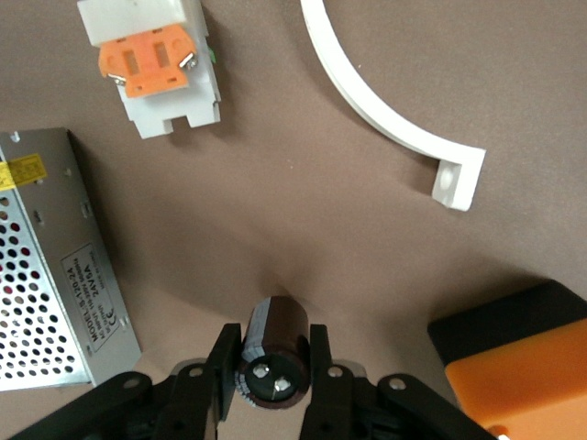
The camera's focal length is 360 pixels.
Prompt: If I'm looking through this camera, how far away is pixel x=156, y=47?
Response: ~12.3 centimeters

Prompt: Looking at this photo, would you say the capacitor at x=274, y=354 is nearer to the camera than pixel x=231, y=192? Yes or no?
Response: yes

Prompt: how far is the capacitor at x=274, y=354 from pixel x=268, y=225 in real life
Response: ~6.3 centimeters

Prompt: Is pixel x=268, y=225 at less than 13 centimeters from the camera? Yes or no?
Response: no

